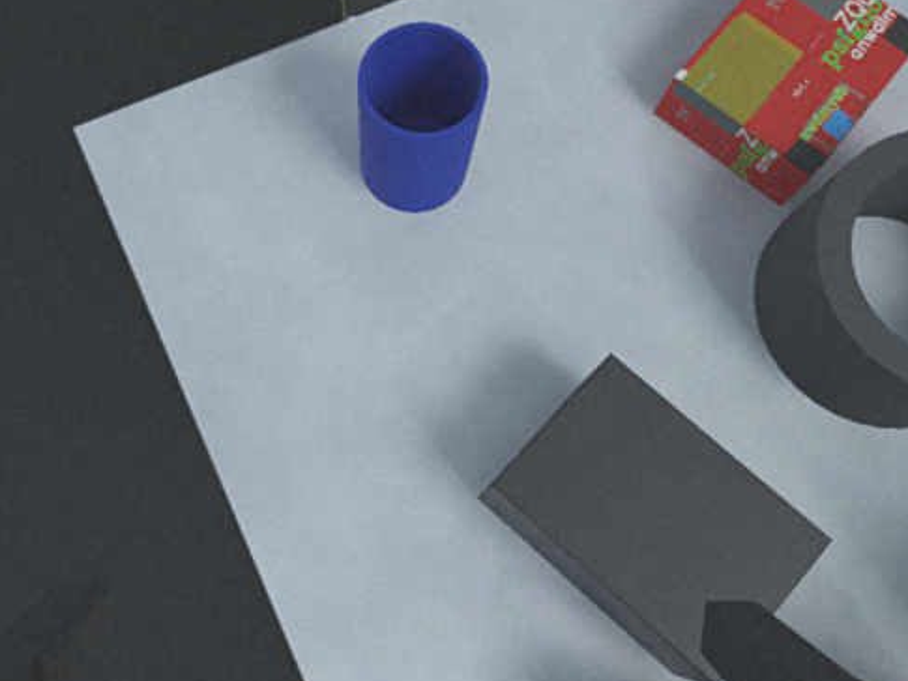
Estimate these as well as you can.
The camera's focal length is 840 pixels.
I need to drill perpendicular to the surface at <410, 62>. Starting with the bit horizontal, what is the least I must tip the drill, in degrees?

0

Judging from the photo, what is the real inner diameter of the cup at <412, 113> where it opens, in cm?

4.1

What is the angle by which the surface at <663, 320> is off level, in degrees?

0

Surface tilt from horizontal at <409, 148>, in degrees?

90

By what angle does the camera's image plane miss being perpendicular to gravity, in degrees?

18

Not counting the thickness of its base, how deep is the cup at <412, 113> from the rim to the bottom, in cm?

5.4

